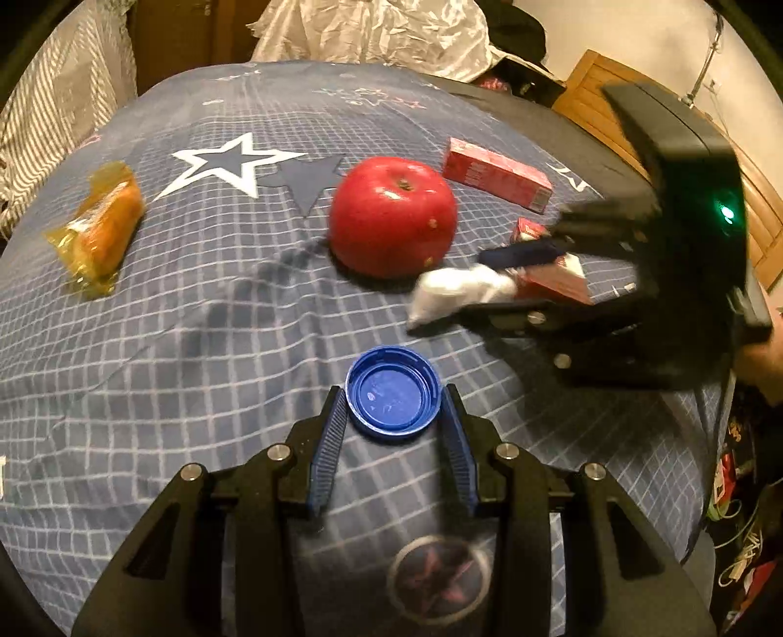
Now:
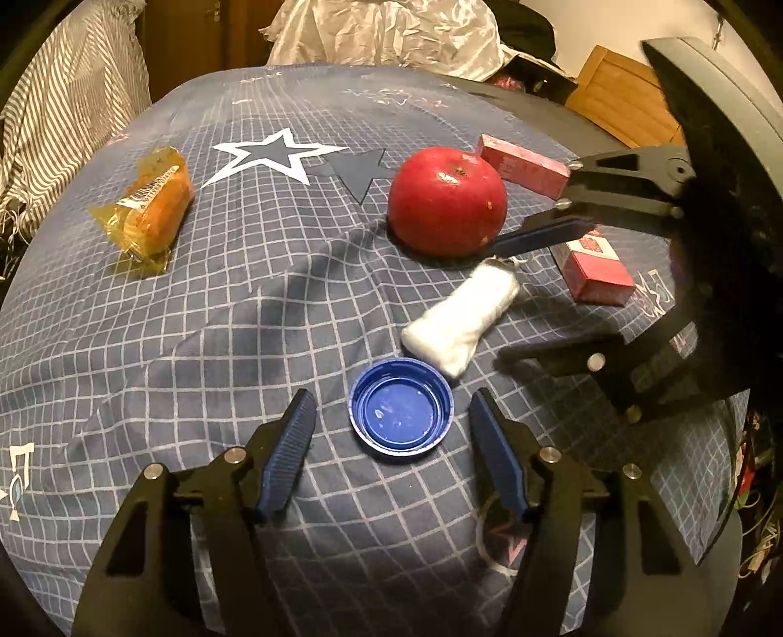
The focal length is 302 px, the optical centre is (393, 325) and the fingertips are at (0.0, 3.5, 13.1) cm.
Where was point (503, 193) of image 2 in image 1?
[453, 207]
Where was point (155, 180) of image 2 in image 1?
[102, 199]
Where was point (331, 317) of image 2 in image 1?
[252, 347]
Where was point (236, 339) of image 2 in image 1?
[158, 372]
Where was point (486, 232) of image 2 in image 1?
[431, 252]
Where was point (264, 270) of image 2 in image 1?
[194, 295]
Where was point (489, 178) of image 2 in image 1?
[436, 191]
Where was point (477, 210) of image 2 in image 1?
[419, 228]
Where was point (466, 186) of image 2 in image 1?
[407, 202]
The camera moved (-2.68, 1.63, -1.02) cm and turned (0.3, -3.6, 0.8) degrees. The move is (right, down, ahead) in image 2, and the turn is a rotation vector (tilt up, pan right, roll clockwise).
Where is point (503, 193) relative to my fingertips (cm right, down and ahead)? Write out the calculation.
In image 1: (453, 207)
Lens distortion: too large to triangulate
Estimated depth ≈ 17.0 cm
Right of the camera ≈ 7.0 cm
Down from the camera ≈ -8.5 cm
From the fingertips = (right, down, depth) − fingertips = (7.0, -8.5, 17.0) − (0.0, 3.5, 13.1) = (7.0, -12.0, 3.9) cm
Between the fingers? no
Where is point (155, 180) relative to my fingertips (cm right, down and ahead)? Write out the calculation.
In image 1: (102, 199)
Lens distortion: too large to triangulate
Estimated depth ≈ 13.6 cm
Right of the camera ≈ -16.0 cm
Down from the camera ≈ -9.8 cm
From the fingertips = (right, down, depth) − fingertips = (-16.0, -9.8, 13.6) − (0.0, 3.5, 13.1) = (-16.0, -13.3, 0.5) cm
Between the fingers? no
